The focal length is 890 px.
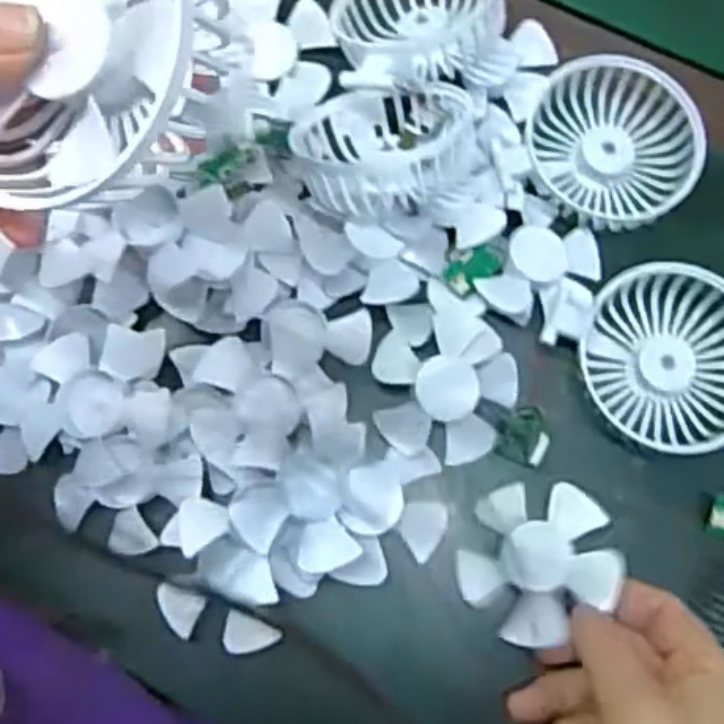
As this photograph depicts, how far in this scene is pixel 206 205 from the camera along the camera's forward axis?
1.427 ft

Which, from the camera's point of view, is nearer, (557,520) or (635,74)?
(557,520)

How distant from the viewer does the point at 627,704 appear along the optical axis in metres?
0.353

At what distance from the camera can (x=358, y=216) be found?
16.92 inches

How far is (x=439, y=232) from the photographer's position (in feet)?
1.427

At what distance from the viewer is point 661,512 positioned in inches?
16.47

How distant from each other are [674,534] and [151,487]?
244 mm

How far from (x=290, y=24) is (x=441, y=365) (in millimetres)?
205

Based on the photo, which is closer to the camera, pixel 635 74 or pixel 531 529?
pixel 531 529

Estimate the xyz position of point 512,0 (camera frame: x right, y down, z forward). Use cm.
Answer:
(8.5, -20.5, 48.3)

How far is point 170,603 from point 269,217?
0.183m

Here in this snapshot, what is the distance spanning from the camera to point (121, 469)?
422mm

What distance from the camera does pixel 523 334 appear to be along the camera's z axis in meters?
0.439

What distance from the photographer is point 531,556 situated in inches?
15.95

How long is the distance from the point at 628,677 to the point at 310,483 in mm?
156

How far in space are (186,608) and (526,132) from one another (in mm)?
284

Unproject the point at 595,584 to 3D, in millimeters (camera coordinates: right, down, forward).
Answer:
(103, 97, 390)

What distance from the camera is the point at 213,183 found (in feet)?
1.425

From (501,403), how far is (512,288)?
5.6cm

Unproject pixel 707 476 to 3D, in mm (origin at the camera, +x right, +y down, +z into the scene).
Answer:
(165, 54, 416)
